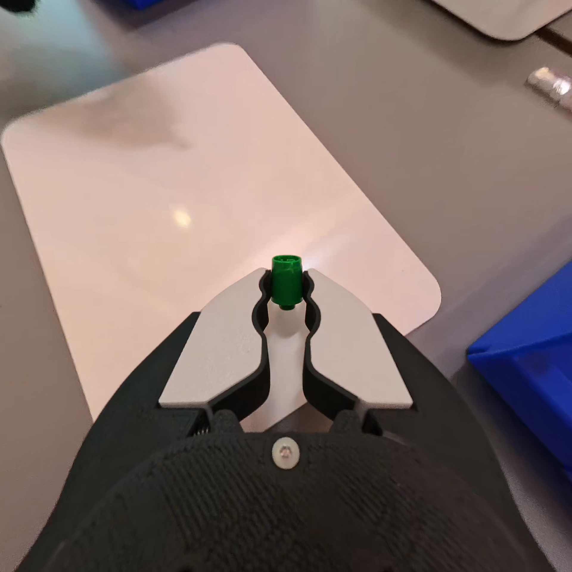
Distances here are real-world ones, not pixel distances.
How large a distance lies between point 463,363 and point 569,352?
0.066 meters

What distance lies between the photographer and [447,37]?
0.249m

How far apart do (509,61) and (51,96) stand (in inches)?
17.32

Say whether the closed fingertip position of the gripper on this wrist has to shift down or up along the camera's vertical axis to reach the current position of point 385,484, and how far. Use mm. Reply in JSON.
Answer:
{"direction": "down", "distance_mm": 45}

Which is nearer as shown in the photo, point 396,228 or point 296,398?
point 296,398

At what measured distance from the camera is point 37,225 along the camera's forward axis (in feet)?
0.589

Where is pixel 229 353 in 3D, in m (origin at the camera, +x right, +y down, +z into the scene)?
(-0.018, 0.022, 0.077)

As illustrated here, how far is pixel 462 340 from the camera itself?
6.15 inches

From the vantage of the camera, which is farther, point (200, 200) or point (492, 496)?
point (200, 200)

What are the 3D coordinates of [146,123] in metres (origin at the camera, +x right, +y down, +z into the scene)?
(-0.123, -0.142, 0.210)

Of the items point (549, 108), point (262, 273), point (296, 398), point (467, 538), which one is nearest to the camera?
point (467, 538)

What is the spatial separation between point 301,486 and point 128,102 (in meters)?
0.304

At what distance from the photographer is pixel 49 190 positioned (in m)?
0.189

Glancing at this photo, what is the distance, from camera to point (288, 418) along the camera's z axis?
0.142 metres

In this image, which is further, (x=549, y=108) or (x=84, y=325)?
(x=549, y=108)

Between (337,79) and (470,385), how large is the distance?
0.913 feet

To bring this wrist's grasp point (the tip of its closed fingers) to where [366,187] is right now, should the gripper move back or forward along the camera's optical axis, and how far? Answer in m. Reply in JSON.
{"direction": "forward", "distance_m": 0.047}

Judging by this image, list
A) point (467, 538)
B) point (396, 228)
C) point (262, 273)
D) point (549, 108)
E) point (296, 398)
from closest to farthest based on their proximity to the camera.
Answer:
point (467, 538) → point (262, 273) → point (296, 398) → point (396, 228) → point (549, 108)

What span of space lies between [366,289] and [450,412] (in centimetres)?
10.9

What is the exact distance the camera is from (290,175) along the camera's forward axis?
19.5cm

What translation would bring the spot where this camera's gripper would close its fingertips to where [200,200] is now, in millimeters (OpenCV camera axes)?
(-67, -59, 42)

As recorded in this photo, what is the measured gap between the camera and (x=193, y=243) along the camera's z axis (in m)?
0.176

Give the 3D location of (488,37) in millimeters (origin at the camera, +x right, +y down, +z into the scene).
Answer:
(210, -257, 248)

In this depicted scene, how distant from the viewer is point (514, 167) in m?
0.198

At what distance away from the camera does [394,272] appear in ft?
0.556

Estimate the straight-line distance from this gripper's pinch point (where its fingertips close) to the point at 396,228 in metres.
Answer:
0.097

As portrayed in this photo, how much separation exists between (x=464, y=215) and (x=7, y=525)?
34.1 centimetres
